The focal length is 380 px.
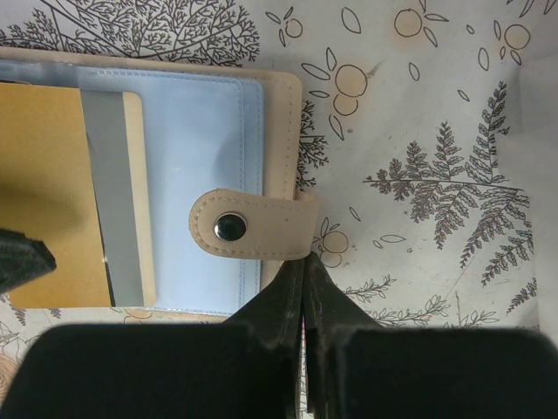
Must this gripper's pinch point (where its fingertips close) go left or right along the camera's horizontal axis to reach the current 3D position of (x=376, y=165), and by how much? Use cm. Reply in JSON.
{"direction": "right", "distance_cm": 2.5}

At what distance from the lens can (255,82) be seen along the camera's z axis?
4.87 inches

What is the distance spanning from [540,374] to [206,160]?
116 millimetres

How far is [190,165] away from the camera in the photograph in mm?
133

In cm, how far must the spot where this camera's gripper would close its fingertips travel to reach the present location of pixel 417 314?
5.5

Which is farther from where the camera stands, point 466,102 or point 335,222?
point 335,222

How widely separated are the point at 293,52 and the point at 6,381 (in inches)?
8.63

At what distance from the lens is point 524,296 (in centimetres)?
14.5

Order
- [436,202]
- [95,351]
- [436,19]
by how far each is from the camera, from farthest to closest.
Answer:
[436,202]
[436,19]
[95,351]

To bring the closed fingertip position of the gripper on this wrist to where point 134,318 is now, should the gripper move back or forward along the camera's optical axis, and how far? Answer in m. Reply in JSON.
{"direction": "forward", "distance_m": 0.026}

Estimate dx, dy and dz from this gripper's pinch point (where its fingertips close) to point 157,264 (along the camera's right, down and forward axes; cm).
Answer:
(-5.7, 0.1, 0.0)

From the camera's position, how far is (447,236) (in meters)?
0.140

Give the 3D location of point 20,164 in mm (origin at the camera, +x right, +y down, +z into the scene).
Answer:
(-82, -14, 126)

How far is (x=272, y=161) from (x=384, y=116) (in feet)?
0.136

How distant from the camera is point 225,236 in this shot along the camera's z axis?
0.107 m

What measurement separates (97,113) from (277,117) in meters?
0.057

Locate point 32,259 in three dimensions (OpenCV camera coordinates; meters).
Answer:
(-0.075, 0.015, 0.120)

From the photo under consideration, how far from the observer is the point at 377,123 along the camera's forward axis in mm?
127

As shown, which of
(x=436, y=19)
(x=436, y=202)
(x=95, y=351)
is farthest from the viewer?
(x=436, y=202)

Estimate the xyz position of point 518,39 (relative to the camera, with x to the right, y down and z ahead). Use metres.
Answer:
(0.074, -0.053, 0.112)

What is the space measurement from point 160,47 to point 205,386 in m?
0.123

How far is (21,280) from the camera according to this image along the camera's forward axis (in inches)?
4.82

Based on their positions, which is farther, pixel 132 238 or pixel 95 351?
pixel 132 238

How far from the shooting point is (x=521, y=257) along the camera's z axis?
13.9cm

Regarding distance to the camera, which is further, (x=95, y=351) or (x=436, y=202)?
(x=436, y=202)

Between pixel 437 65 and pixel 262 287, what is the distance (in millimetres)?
107

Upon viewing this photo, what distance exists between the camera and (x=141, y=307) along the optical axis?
0.557 ft
